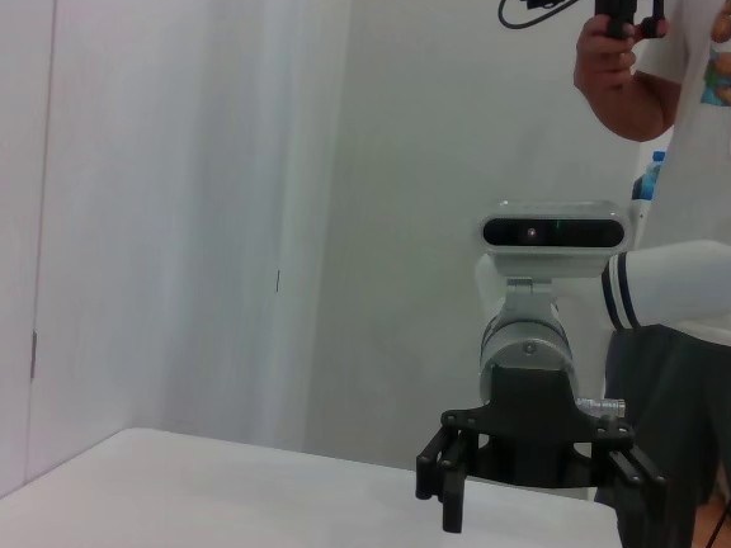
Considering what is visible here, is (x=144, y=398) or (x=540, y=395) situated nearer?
(x=540, y=395)

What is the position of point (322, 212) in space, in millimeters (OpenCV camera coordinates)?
(-97, -141, 1764)

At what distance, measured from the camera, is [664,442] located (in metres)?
1.08

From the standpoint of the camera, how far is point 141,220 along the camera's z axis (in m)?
0.89

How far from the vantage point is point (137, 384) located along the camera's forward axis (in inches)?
37.04

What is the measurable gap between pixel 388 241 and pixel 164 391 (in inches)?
35.69

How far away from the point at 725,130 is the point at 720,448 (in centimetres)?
40.3

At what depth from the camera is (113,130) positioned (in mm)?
803

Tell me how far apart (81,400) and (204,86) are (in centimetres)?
43.6

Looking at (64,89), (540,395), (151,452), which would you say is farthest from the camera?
(151,452)

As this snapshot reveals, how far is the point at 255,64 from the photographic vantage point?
1.19 metres

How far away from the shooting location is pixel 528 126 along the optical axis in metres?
1.81

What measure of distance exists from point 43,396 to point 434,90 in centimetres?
128.2

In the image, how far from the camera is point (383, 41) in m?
1.80

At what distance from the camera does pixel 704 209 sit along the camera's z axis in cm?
93.5

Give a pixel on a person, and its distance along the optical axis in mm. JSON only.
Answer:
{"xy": [717, 164], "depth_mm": 925}

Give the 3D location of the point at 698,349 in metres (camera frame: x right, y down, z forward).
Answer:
(0.439, 0.100, 1.026)

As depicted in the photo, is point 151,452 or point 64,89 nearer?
point 64,89
